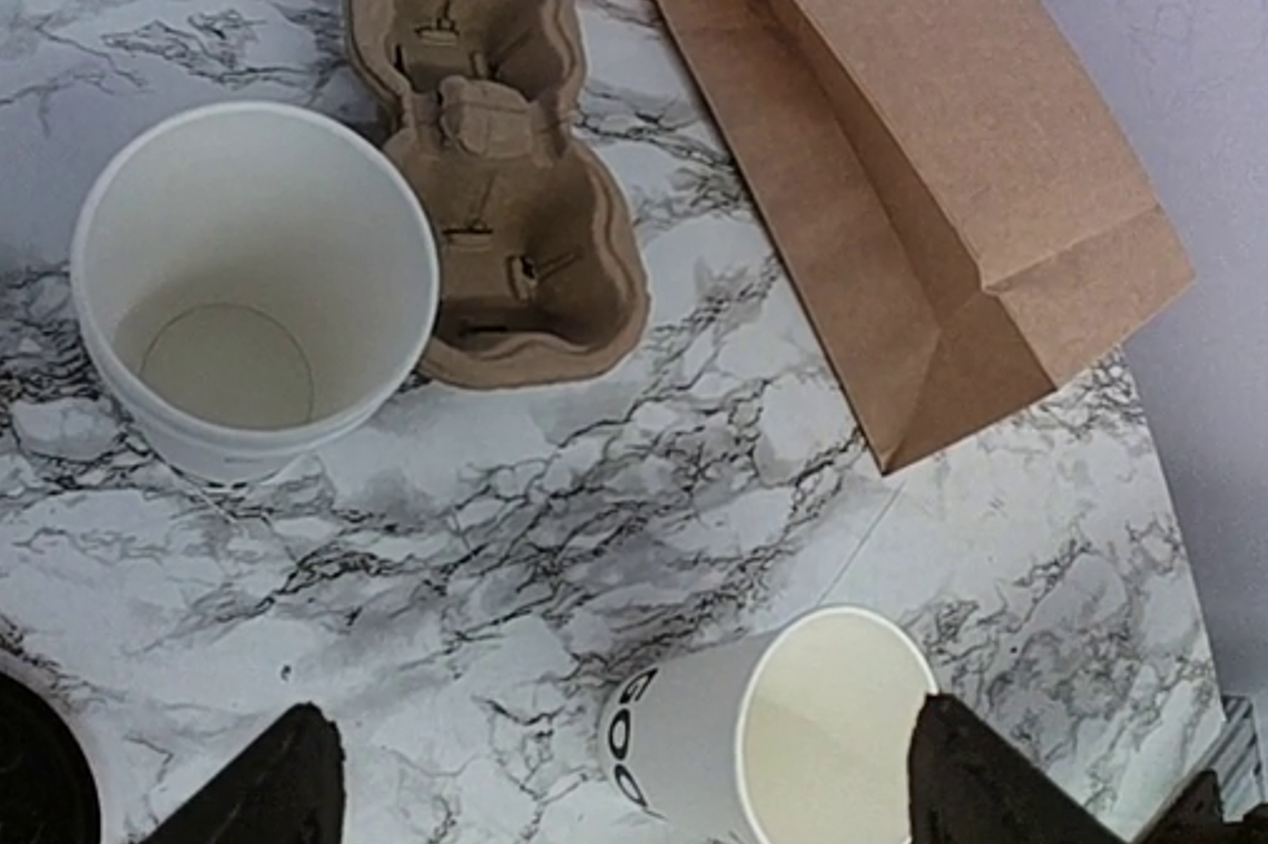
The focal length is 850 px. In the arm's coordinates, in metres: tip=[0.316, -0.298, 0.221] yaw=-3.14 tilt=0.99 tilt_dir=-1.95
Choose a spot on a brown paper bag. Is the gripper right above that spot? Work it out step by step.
Brown paper bag: at (977, 239)
Spot straight below the gripper: (321, 703)
Gap right in the image ≈ 0.244 m
Gap up in the image ≈ 0.195 m
Image right, in the arm's axes = (cos(yaw), sin(yaw)) = (cos(-3.14), sin(-3.14)) = (-1.000, -0.002)
Image up, in the arm's axes = (-sin(yaw), cos(yaw)) = (0.002, -1.000)
Move = gap right · image right + gap up · image up = 0.244 · (-1.000, -0.002) + 0.195 · (0.002, -1.000) = (-0.244, -0.195) m
Target = tip + move = (0.316, -0.298) + (-0.244, -0.195) = (0.072, -0.493) m
Length of the move = √((-0.244)² + (-0.195)²) = 0.312 m
Lined up (within 0.02 m)? 0.312 ≥ 0.02, so no
